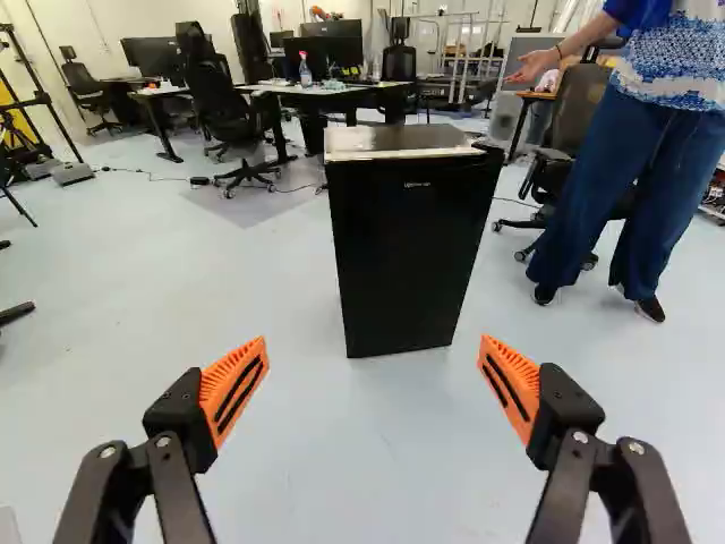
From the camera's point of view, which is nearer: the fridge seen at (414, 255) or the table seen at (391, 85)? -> The fridge
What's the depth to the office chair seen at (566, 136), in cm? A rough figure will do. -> 147 centimetres
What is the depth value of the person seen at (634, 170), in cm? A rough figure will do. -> 95 centimetres
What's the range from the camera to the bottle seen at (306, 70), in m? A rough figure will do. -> 2.06 metres
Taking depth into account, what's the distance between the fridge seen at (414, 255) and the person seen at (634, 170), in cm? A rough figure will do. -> 88 centimetres
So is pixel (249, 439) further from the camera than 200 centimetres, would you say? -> Nope
